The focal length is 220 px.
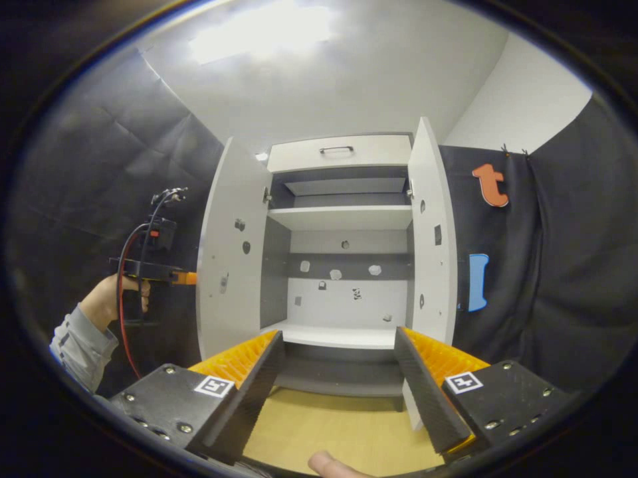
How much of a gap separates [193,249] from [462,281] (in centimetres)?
122.6

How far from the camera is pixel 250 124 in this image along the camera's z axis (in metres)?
2.087

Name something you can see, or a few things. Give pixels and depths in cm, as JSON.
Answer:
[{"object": "white double-door shoe cabinet", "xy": [339, 199], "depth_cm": 89.5}]

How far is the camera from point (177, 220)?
75.0 centimetres

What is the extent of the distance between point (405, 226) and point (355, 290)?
343 mm

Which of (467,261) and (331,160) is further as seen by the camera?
(467,261)

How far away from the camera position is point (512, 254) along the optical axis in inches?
27.84

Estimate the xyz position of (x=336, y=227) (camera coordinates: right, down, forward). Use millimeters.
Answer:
(68, -51, 819)

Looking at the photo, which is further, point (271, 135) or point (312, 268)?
point (271, 135)

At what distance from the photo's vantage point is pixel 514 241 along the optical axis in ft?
2.334

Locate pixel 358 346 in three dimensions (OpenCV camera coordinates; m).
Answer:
(0.099, 0.321, 0.486)

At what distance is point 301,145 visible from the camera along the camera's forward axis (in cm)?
67.7

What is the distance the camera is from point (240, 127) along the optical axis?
6.935 ft

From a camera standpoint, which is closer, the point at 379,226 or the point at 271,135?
the point at 379,226

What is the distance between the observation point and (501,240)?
73.9 cm

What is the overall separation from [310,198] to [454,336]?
3.244ft

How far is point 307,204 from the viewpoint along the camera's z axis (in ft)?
3.045

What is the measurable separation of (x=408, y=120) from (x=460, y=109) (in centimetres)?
67.1
